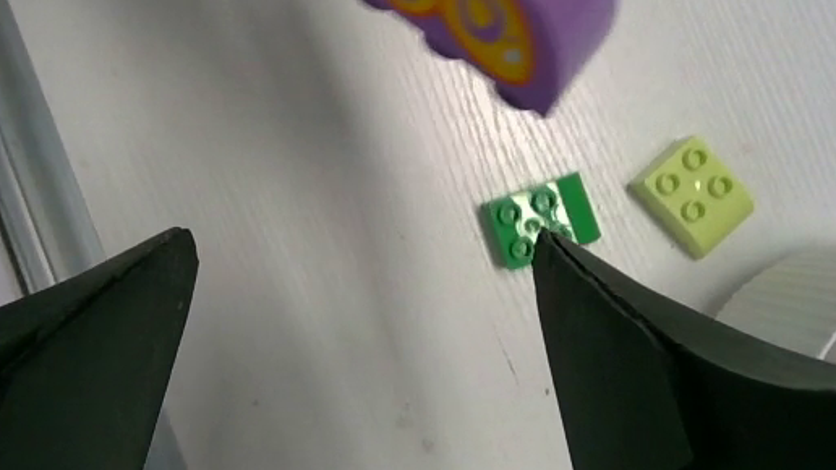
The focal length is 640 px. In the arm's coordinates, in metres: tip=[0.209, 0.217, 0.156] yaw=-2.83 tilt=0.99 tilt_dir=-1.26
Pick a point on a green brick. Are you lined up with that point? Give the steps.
Green brick: at (687, 188)
Where the gripper would land if it went straight down: (376, 243)
Gap right in the image ≈ 0.136 m
Gap up in the image ≈ 0.025 m
Image right, in the arm's axes = (cos(yaw), sin(yaw)) = (cos(-2.83), sin(-2.83)) = (-0.952, -0.307)
Image up, in the arm's axes = (-sin(yaw), cos(yaw)) = (0.307, -0.952)
Move = gap right × image right + gap up × image up = 0.136 × (-0.952, -0.307) + 0.025 × (0.307, -0.952) = (-0.122, -0.066) m
New position = tip + move = (0.209, 0.217) + (-0.122, -0.066) = (0.087, 0.151) m
Length of the move = √((-0.122)² + (-0.066)²) = 0.139 m
Lined up (within 0.02 m)? 0.139 ≥ 0.02, so no
